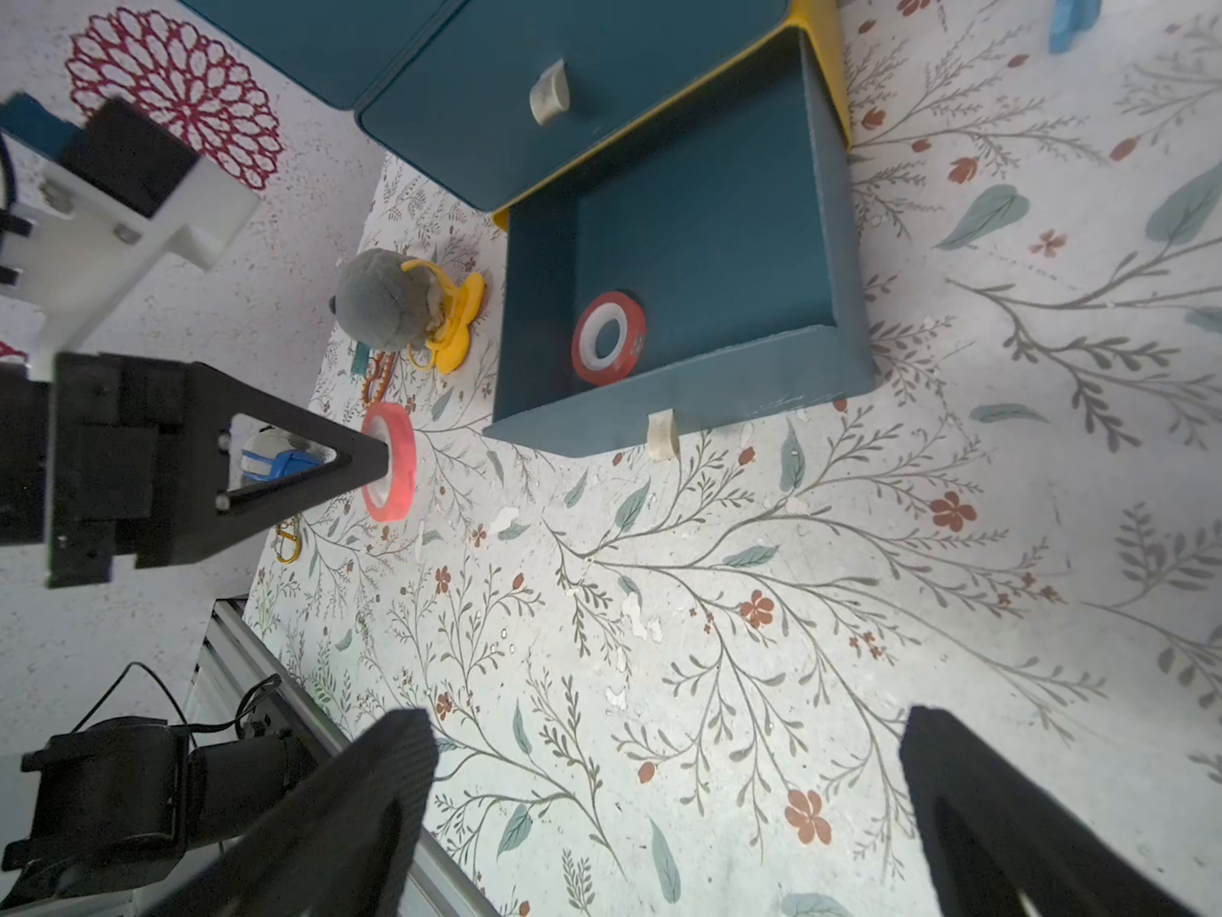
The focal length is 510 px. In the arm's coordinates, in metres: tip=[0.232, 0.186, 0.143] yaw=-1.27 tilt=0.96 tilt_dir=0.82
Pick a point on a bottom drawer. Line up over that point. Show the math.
Bottom drawer: pixel (706, 218)
Going straight down, the gripper lands at: (870, 689)
Error right in the image ≈ -0.061 m
Error up in the image ≈ 0.232 m
Image right, in the arm's axes = (cos(yaw), sin(yaw)) = (cos(-1.27), sin(-1.27)) = (0.296, -0.955)
Image up, in the arm's axes = (-sin(yaw), cos(yaw)) = (0.955, 0.296)
Move = error right × image right + error up × image up = -0.061 × (0.296, -0.955) + 0.232 × (0.955, 0.296) = (0.204, 0.127) m
Goal = tip + move = (0.232, 0.186) + (0.204, 0.127) = (0.436, 0.313) m
Length of the move = √(0.204² + 0.127²) = 0.240 m
Lined up already (within 0.02 m)? 0.240 ≥ 0.02, so no
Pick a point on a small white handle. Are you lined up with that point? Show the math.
Small white handle: pixel (547, 93)
Going straight down, the gripper lands at: (870, 689)
Error right in the image ≈ -0.064 m
Error up in the image ≈ 0.205 m
Image right, in the arm's axes = (cos(yaw), sin(yaw)) = (cos(-1.27), sin(-1.27)) = (0.296, -0.955)
Image up, in the arm's axes = (-sin(yaw), cos(yaw)) = (0.955, 0.296)
Move = error right × image right + error up × image up = -0.064 × (0.296, -0.955) + 0.205 × (0.955, 0.296) = (0.177, 0.122) m
Goal = tip + move = (0.232, 0.186) + (0.177, 0.122) = (0.409, 0.308) m
Length of the move = √(0.177² + 0.122²) = 0.215 m
Lined up (within 0.02 m)? 0.215 ≥ 0.02, so no
